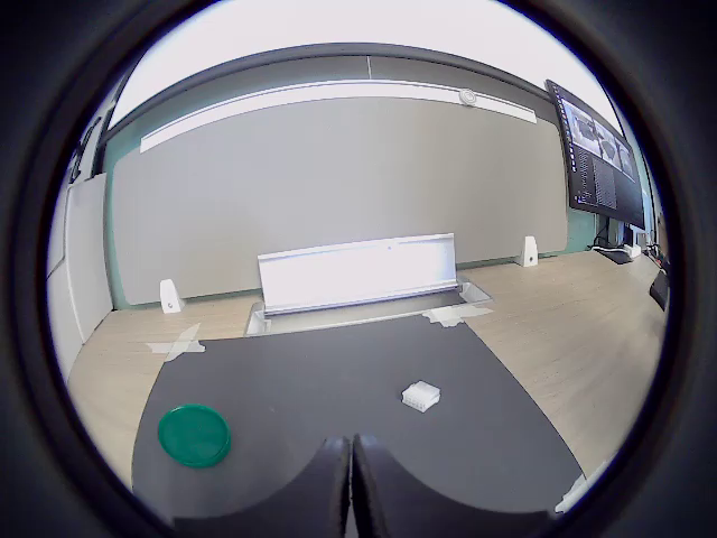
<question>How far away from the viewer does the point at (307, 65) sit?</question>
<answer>Roughly 38.7 cm</answer>
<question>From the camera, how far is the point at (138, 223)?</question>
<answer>Roughly 41.0 cm</answer>
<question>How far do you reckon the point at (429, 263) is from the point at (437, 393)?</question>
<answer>Roughly 28.5 cm</answer>
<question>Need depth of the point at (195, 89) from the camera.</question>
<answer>Roughly 35.7 cm</answer>
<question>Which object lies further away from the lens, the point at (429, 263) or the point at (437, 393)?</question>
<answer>The point at (429, 263)</answer>
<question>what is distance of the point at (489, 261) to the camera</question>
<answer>Roughly 56.0 cm</answer>
